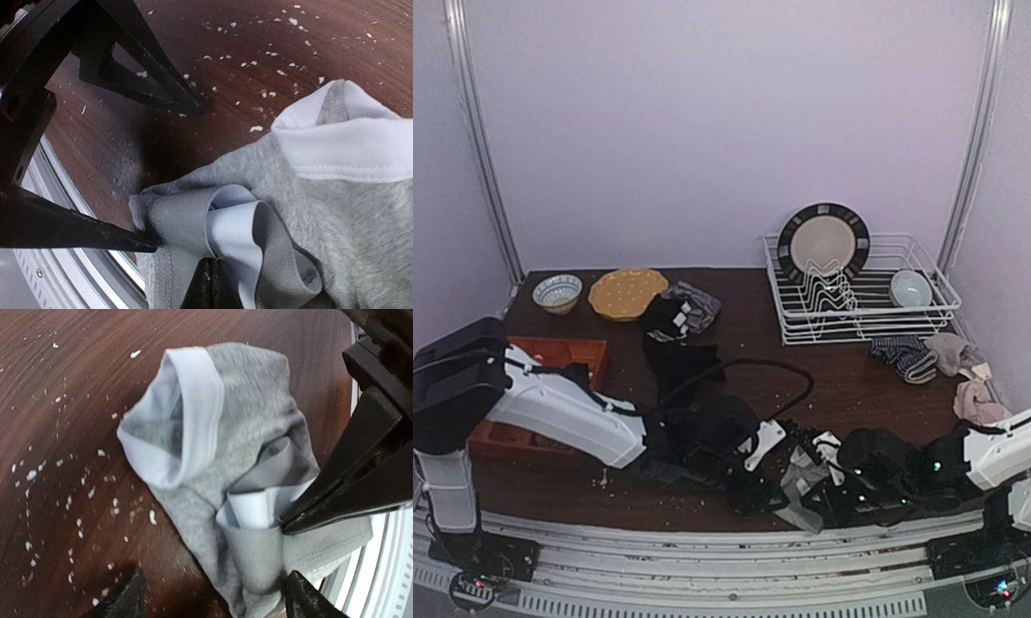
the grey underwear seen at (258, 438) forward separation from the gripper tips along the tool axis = 0.041 m
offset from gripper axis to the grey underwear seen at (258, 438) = 0.022 m right and 0.056 m up
